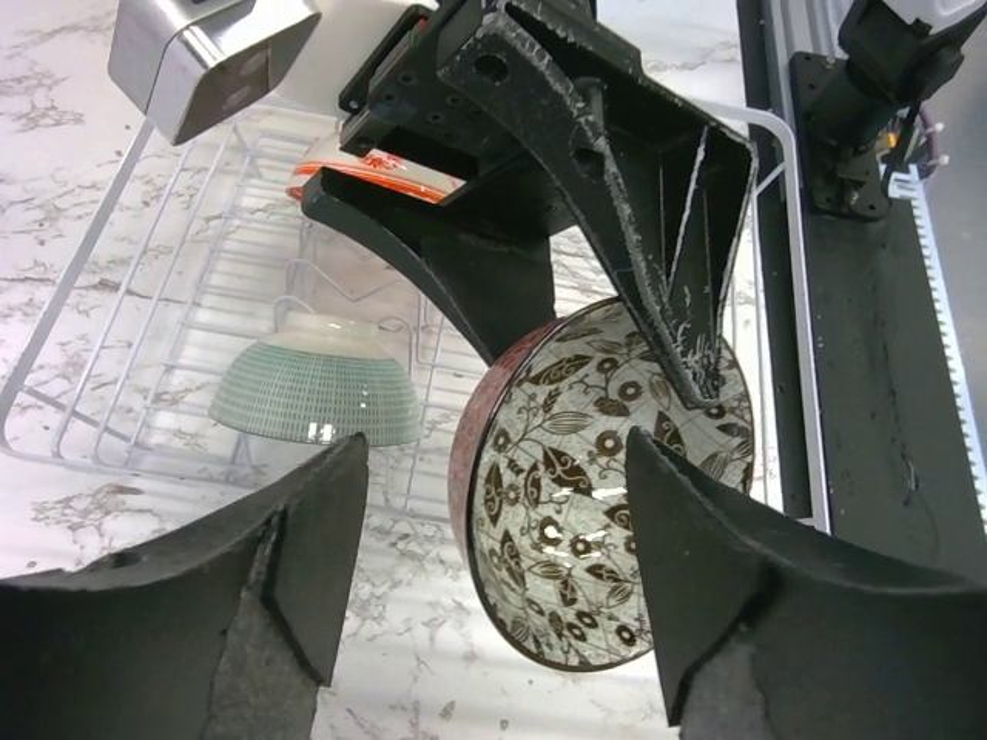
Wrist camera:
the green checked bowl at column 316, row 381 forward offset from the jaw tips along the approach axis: 9.9 cm
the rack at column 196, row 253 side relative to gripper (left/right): left
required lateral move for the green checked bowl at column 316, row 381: left
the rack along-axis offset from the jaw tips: 27.1 cm
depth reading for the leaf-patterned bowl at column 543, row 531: 22.0 cm
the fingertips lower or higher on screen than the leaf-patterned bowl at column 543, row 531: higher
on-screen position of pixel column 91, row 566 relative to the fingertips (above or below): below
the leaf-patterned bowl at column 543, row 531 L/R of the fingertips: right
